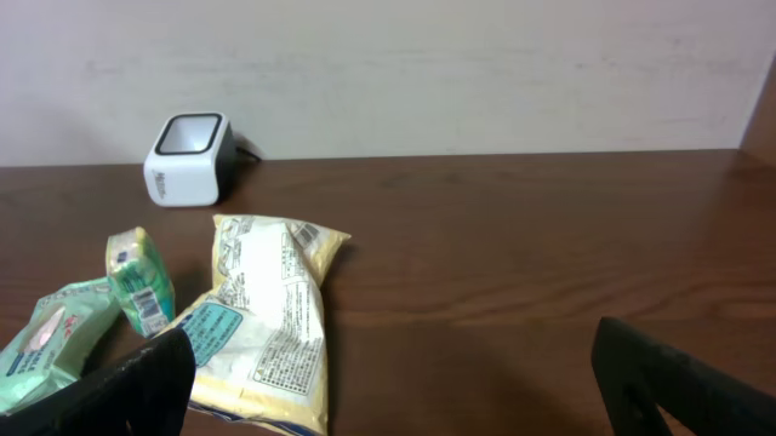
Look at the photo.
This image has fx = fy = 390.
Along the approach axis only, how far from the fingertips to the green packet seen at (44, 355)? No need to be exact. 13 cm
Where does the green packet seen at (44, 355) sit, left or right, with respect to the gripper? left
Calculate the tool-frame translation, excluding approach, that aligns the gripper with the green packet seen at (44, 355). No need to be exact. 23 cm left, then 12 cm down
